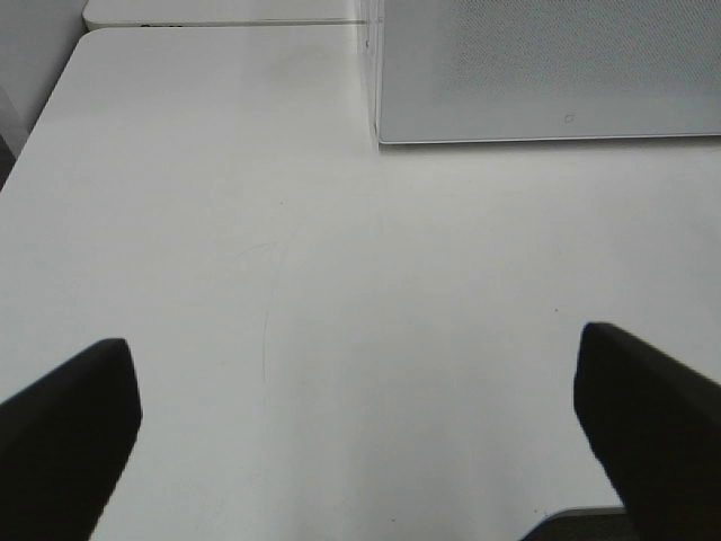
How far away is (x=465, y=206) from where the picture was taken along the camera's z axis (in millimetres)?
497

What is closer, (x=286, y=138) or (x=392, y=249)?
(x=392, y=249)

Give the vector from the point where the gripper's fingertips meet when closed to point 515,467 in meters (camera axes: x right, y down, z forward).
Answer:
(0.098, 0.107, 0.231)

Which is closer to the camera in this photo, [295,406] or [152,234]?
[295,406]

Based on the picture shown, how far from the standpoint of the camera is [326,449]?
359 millimetres

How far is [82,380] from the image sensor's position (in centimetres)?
9.9

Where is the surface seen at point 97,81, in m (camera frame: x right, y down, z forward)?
(-0.293, -0.184, 0.630)

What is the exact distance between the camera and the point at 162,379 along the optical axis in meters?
0.39

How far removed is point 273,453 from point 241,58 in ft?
1.55

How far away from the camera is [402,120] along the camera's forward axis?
19.94 inches

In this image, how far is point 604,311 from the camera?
0.42 m

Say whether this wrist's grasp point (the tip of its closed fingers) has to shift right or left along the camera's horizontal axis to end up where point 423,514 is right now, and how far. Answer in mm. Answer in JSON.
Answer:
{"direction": "right", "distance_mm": 38}

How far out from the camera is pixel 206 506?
338 millimetres

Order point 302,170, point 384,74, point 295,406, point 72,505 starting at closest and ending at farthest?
point 72,505 → point 295,406 → point 384,74 → point 302,170

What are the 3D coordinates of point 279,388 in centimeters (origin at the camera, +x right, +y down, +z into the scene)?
(-5.5, 9.9, 38.7)

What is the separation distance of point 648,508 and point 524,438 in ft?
0.93

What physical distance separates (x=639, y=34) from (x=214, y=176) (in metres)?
0.39

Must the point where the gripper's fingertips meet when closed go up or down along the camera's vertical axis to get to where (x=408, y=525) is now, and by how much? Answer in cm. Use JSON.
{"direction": "down", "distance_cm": 13.3}

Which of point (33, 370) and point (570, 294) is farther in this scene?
point (570, 294)

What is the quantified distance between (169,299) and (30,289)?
112 mm

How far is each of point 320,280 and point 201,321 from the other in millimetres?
97

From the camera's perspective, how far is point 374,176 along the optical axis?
0.53m

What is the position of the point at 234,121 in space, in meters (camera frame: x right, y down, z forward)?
(-0.129, -0.130, 0.582)

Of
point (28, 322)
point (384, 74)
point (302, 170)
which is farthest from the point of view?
point (302, 170)

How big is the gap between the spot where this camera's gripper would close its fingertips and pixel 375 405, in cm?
26.8

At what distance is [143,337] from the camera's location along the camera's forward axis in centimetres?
41.3

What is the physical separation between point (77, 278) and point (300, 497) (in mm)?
253
